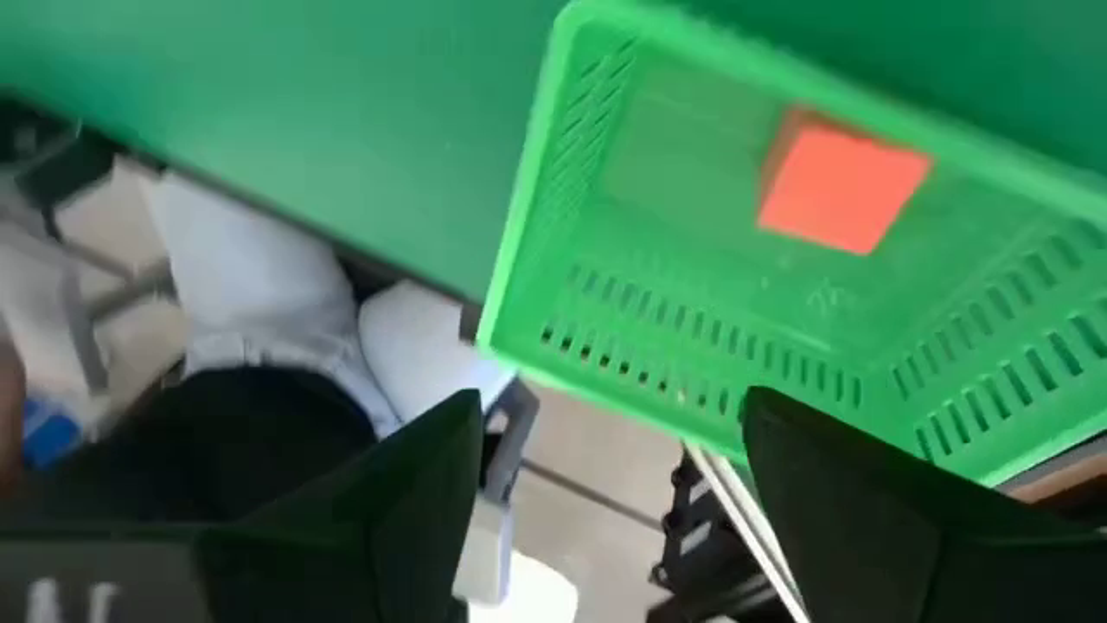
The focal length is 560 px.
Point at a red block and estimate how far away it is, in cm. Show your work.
Location: (841, 182)
Edge pixels: (769, 162), (899, 212)
Size in pixels = sqrt((899 - 769)^2 + (212 - 162)^2) = 139 px
True size ≈ 3.7 cm
Distance = focal length * true size / size in pixels = 560 * 3.7 / 139 = 14.9 cm
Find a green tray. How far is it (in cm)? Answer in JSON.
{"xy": [571, 260], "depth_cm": 19.7}
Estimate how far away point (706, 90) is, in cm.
16.2
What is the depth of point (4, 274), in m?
0.59
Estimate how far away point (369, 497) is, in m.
0.06
